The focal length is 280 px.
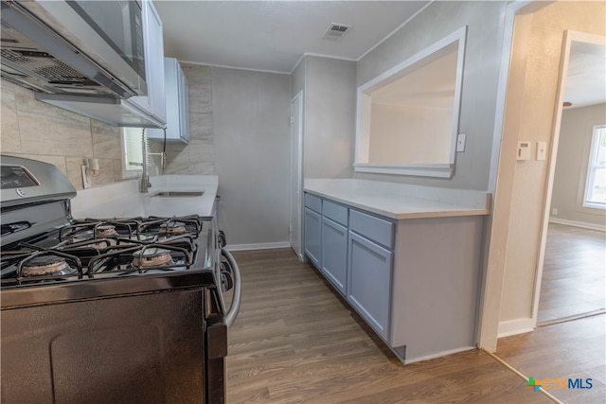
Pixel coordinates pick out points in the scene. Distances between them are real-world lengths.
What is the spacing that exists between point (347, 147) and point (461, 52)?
5.04 feet

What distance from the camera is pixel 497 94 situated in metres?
1.52

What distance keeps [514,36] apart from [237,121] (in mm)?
2844

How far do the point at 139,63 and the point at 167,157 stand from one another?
240cm

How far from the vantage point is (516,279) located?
183 cm

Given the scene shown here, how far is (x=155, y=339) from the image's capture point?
0.59 metres

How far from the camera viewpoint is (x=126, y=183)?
202 centimetres

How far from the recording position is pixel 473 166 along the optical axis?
1683 millimetres

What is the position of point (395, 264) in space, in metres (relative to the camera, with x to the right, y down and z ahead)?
(0.51, 0.35, 1.53)

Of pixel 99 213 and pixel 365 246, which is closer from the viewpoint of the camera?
pixel 99 213

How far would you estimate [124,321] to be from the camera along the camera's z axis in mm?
573

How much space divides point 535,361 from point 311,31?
2.91m

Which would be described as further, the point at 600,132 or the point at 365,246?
the point at 600,132

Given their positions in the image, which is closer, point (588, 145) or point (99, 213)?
point (99, 213)

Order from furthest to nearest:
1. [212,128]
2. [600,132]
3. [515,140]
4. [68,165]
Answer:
[600,132], [212,128], [515,140], [68,165]

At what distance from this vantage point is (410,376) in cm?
154

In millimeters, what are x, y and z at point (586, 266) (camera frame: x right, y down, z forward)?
(3299, 749, 3219)

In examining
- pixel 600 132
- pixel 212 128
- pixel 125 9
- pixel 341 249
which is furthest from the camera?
pixel 600 132

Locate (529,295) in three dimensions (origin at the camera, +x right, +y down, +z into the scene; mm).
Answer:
(1545, 639, 1885)

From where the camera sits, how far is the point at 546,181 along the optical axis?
1.76m

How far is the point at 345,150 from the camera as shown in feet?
10.4

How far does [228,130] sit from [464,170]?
2.72 metres

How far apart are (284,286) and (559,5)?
278 cm
